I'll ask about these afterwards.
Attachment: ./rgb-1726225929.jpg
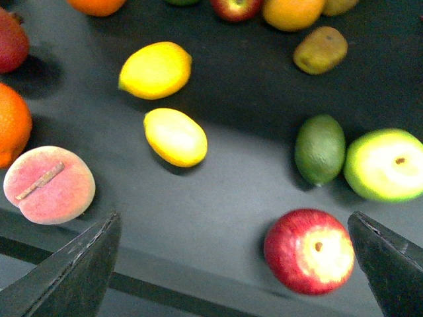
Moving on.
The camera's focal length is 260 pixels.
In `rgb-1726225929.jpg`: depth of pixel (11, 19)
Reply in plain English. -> Pixel (11, 19) has a depth from the camera of 31.1 cm.
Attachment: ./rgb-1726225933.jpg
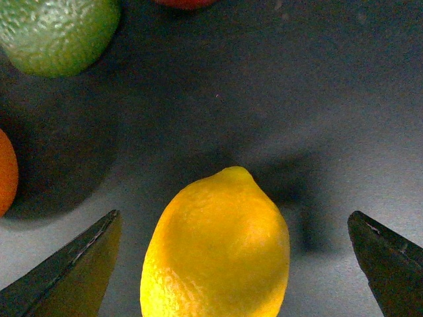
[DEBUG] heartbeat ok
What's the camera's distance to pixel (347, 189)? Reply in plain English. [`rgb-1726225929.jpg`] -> Along the camera's viewing axis, pixel (347, 189) is 31.9 cm out.
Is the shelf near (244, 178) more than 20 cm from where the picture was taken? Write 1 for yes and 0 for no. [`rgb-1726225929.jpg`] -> 1
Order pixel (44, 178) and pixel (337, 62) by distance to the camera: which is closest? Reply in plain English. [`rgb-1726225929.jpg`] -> Comparing how far pixel (44, 178) and pixel (337, 62) are from the camera, the nearer is pixel (44, 178).
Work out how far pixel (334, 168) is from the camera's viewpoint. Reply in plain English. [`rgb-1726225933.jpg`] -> Pixel (334, 168) has a depth from the camera of 14.7 cm.
